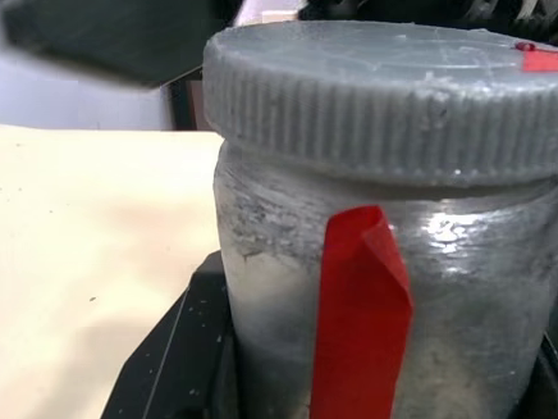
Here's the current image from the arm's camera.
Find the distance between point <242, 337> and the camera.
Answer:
0.065 m
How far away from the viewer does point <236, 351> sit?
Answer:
0.068 m
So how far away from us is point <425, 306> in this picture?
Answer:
0.054 m
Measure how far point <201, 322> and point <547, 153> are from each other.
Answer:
0.047 m
